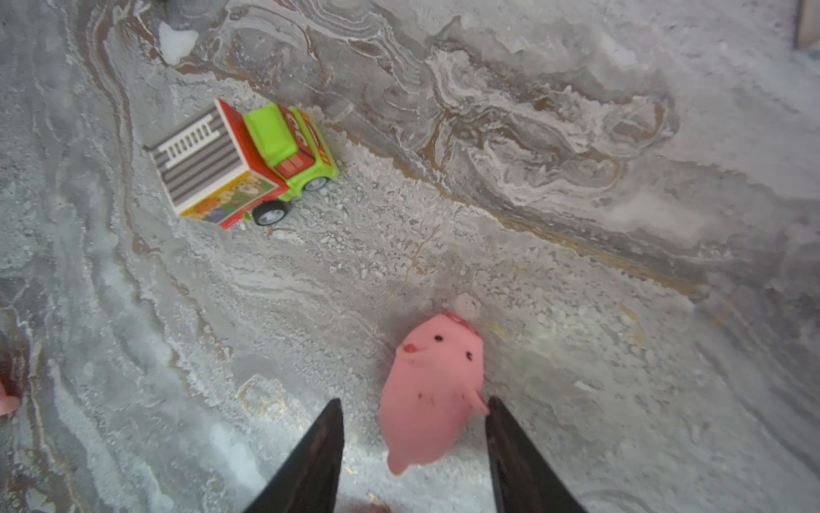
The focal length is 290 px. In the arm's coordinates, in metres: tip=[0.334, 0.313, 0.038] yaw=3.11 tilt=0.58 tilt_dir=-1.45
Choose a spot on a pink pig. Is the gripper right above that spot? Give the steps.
Pink pig: pixel (431, 394)
Spot straight below the gripper: (412, 416)
Gap right in the picture ≈ 0.006 m
Gap up in the picture ≈ 0.007 m
Picture right, in the arm's axes = (cos(yaw), sin(yaw)) = (cos(3.11), sin(3.11)) = (-1.000, 0.032)
Picture up, in the arm's axes = (-sin(yaw), cos(yaw)) = (-0.032, -1.000)
Move = gap right · picture right + gap up · picture up = 0.006 · (-1.000, 0.032) + 0.007 · (-0.032, -1.000) = (-0.006, -0.007) m
Target = tip + move = (0.334, 0.313) + (-0.006, -0.007) = (0.328, 0.306) m
Distance to move = √((-0.006)² + (-0.007)²) = 0.009 m
Lined up (within 0.02 m)? 0.009 < 0.02, so yes
